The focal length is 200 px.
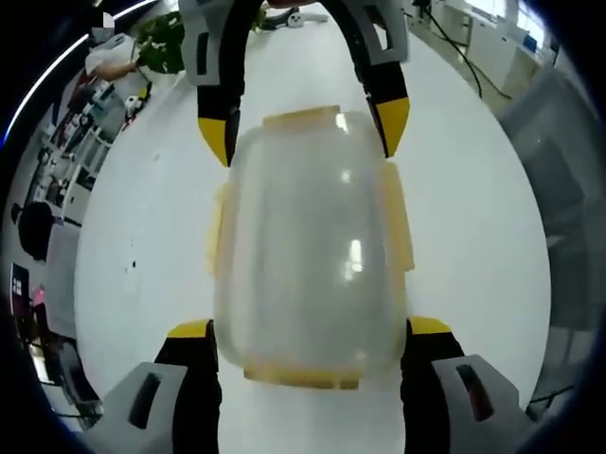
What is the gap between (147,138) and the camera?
35.5cm

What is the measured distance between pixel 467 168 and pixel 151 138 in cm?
60.9

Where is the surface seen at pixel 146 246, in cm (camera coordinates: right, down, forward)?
(-24.8, 2.7, 23.4)

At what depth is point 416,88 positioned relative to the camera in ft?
0.714

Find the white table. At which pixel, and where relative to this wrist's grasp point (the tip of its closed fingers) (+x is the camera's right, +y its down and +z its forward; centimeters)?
(142, 237), offset (-26.4, -3.6, 11.8)

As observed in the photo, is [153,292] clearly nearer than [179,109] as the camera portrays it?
Yes

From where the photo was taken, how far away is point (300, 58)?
302 millimetres

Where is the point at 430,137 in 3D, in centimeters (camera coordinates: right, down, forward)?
(14.5, -10.8, 18.8)

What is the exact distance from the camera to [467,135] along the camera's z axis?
0.178 metres

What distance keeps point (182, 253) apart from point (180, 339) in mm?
172

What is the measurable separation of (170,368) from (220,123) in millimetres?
135

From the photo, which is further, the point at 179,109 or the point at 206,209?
the point at 179,109

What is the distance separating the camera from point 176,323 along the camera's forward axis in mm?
187

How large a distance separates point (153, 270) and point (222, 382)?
0.176 m

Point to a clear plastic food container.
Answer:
(307,246)

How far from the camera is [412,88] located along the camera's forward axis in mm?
219

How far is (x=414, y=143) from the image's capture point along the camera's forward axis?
191 millimetres

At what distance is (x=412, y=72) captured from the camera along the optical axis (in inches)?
9.11

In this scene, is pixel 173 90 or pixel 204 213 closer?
pixel 204 213
